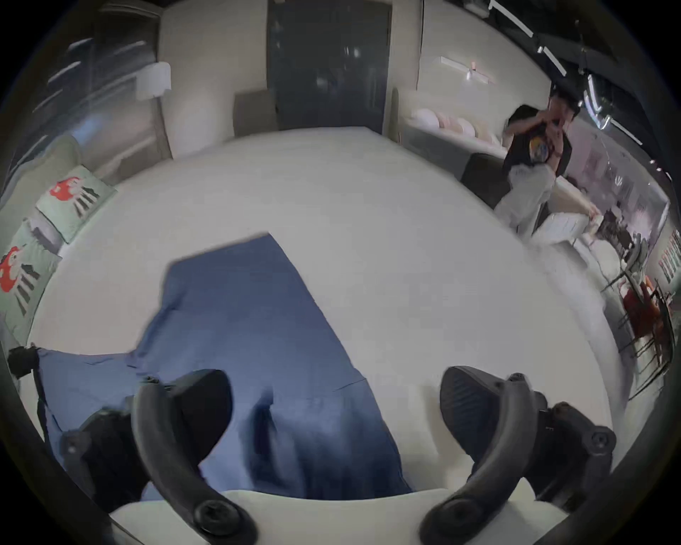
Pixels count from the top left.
By my estimate, the spot at column 223, row 185 is 36 centimetres from the camera.
The spot at column 420, row 344 lies at roughly 16 centimetres from the camera.
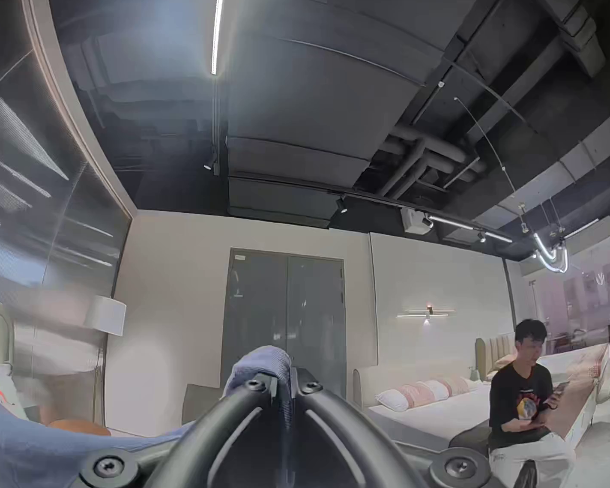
By my estimate, the spot at column 287, row 262 is 296 centimetres from the camera.
The spot at column 384, row 116 lies at roughly 168 centimetres from the camera.
